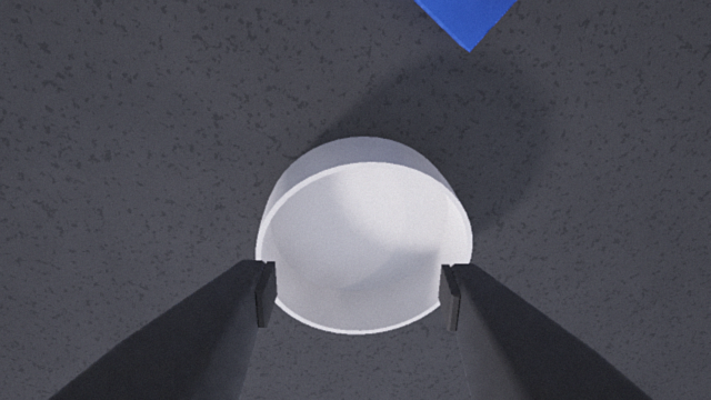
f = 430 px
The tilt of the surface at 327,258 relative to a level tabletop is 0°.
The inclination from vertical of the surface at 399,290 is 5°.
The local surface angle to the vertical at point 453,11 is 90°.
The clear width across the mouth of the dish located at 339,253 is 3 inches.
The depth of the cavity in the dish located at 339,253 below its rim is 1 inch.
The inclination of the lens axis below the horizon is 58°.
